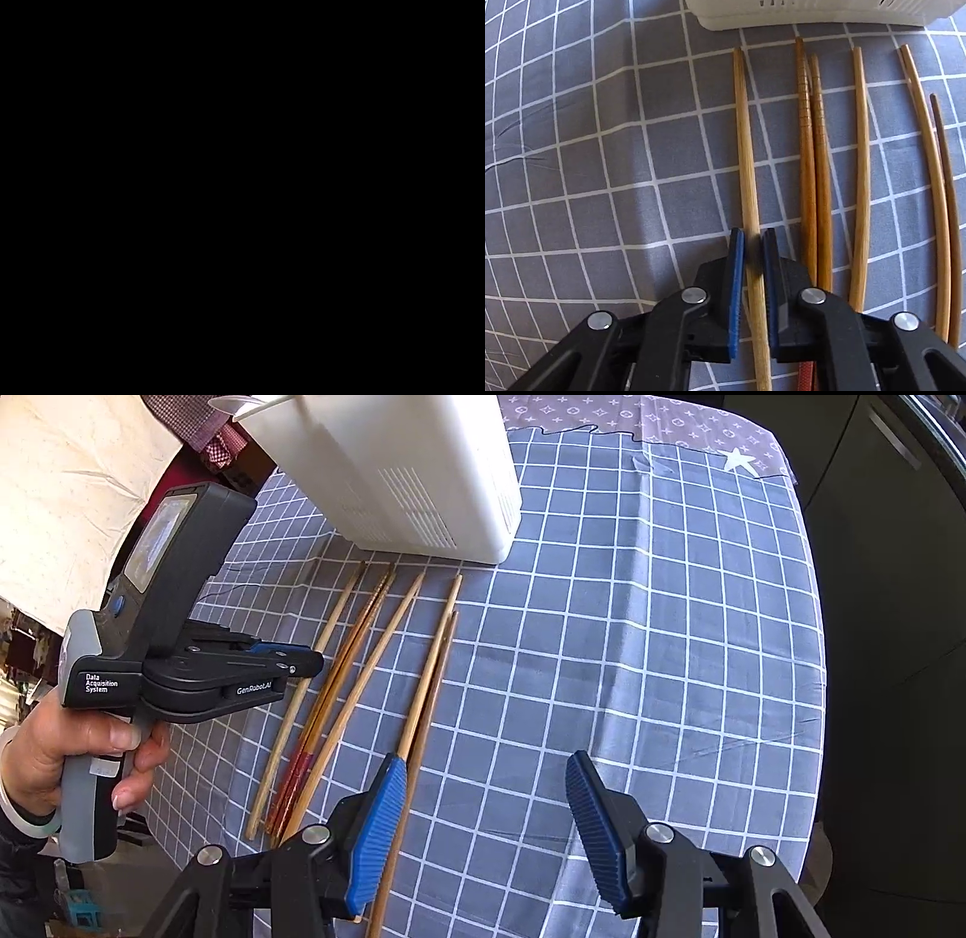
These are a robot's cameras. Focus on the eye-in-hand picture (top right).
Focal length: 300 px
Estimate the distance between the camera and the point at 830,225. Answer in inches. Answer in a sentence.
I'd estimate 5 inches.
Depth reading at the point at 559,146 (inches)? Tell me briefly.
Looks like 5 inches.
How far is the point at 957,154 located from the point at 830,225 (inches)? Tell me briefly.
Just about 3 inches.
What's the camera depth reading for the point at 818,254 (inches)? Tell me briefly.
5 inches or so.
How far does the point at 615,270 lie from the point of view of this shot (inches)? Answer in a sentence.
I'd estimate 5 inches.
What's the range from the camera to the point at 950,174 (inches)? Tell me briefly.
Estimated at 5 inches.
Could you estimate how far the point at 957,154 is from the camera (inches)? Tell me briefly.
About 5 inches.
